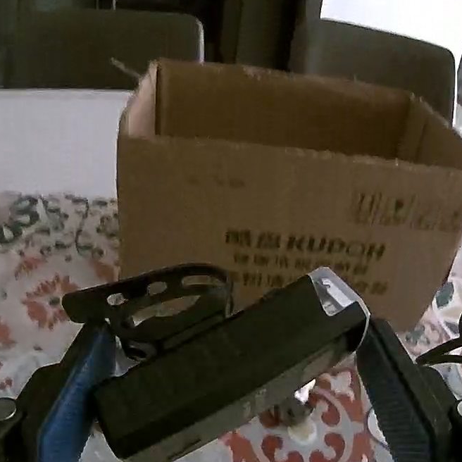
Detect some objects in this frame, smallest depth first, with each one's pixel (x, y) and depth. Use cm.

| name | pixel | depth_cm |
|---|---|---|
| dark gray chair | [67, 48] | 67.8 |
| dark gray chair | [427, 70] | 82.9 |

